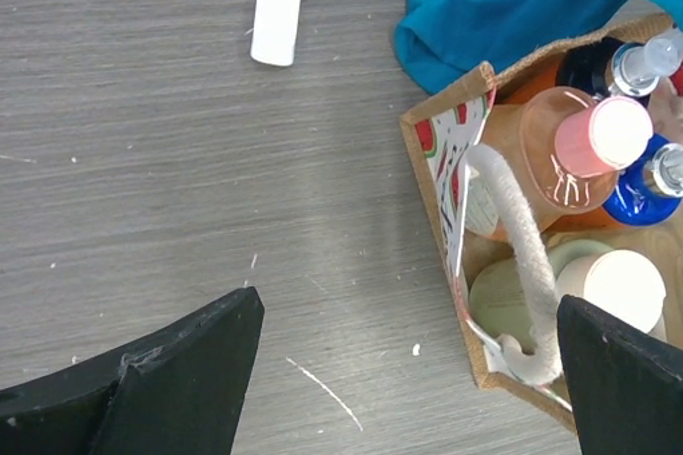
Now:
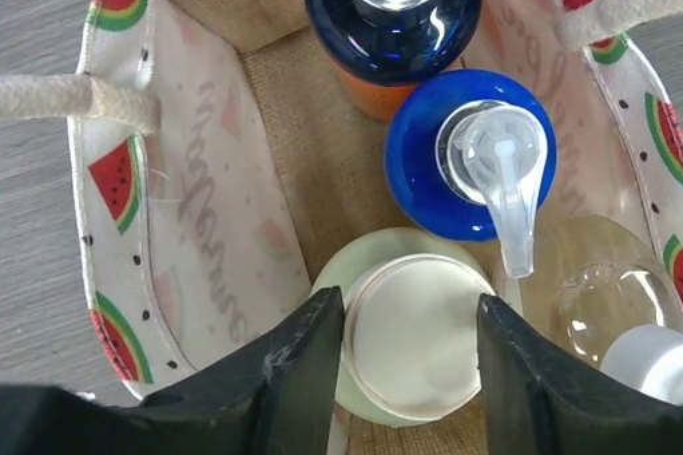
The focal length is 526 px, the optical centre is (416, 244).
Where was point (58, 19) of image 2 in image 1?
[212, 123]
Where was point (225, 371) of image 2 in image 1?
on the gripper
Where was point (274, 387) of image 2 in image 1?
on the gripper
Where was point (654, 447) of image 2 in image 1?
on the gripper
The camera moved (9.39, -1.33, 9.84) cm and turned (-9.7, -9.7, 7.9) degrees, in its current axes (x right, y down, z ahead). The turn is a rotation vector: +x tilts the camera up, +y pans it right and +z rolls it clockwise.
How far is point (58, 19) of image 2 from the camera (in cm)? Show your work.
Match in image 1: (212, 123)
Lens distortion: small
Without the rotation = (212, 123) rotated by (9.7, 9.7, -7.9) degrees = (281, 58)
Shift in x = 281 − 58 = 223 px
Pixels from centre = 281 − 416 = -135 px
Depth = (focal length × move right − pixels from centre × move ahead) / shift = (526 × 9.39 − (-135) × 9.84) / 223 = (4939.14 − (-1328.4)) / 223 = 6267.54 / 223 = 28.1 cm
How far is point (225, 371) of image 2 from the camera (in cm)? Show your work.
Match in image 1: it moves with the camera, so can't triangulate
Depth ≈ 8.8 cm
